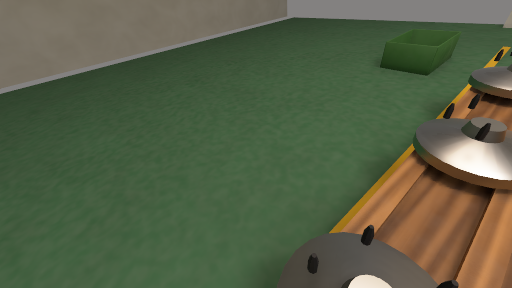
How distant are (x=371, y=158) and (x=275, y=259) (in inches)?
26.58

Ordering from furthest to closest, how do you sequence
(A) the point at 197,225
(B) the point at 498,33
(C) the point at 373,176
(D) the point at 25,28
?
(D) the point at 25,28 > (B) the point at 498,33 > (C) the point at 373,176 > (A) the point at 197,225

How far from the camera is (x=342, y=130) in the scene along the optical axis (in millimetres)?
1241

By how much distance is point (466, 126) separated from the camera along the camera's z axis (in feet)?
2.18

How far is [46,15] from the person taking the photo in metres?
2.71

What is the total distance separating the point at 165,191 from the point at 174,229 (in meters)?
0.23

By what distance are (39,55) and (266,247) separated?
3.89 m

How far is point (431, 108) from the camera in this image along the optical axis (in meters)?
1.33

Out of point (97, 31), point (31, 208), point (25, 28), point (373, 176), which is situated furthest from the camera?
point (97, 31)

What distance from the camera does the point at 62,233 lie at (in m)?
0.88

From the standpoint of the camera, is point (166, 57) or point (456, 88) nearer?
point (456, 88)

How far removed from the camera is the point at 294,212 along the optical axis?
84.2 cm

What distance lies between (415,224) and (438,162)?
223mm

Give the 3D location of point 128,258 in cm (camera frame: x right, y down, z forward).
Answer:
(-46.0, 41.3, 76.4)

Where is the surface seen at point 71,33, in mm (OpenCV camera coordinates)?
(-2540, -1521, 2915)

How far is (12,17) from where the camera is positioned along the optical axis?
2.54 meters

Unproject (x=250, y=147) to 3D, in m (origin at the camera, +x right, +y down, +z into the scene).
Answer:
(-0.031, 0.020, 1.204)

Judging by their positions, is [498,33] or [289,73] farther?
[498,33]

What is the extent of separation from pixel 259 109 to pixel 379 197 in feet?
3.51

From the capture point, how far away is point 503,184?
574 mm

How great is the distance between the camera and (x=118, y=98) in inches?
79.30

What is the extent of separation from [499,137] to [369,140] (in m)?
0.54

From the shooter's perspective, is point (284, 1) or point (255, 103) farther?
point (284, 1)
